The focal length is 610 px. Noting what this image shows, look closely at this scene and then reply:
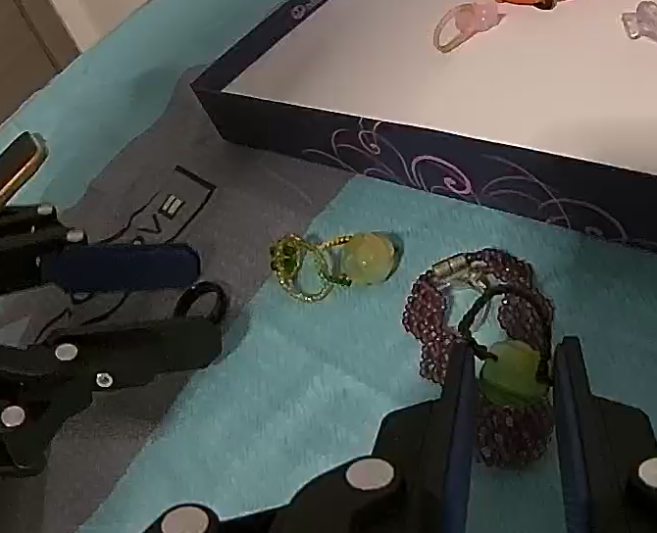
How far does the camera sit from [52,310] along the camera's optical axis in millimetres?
261

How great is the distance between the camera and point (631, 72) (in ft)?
0.628

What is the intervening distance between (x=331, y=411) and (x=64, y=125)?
1.125ft

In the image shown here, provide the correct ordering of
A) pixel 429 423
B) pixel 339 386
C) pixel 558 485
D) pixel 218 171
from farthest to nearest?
pixel 218 171 > pixel 339 386 > pixel 558 485 > pixel 429 423

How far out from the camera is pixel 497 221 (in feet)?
0.584

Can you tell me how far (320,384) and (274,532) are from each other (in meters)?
0.097

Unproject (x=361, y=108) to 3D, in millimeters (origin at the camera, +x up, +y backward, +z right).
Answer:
(66, -248, 12)

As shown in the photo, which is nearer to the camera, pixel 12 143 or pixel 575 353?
pixel 575 353

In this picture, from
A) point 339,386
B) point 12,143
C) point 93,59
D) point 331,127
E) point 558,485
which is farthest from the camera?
point 93,59

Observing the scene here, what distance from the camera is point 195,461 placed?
17.5 centimetres

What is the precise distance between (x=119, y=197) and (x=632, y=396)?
25.4 cm

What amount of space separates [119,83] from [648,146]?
365 millimetres

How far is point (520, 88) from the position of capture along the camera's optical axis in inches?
8.34

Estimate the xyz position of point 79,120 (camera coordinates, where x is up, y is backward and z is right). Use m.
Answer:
(0.097, -0.399, -0.184)

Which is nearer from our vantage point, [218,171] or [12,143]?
[218,171]

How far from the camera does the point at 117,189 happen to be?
0.302 metres

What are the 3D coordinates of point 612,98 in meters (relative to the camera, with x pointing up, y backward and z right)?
(0.059, -0.188, 0.098)

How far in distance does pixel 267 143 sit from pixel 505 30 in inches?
4.52

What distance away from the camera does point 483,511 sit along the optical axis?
12.8 cm

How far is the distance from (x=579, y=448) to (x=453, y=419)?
21 mm

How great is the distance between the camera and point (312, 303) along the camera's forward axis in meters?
0.193

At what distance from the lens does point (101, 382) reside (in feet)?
0.532

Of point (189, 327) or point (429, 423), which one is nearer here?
point (429, 423)
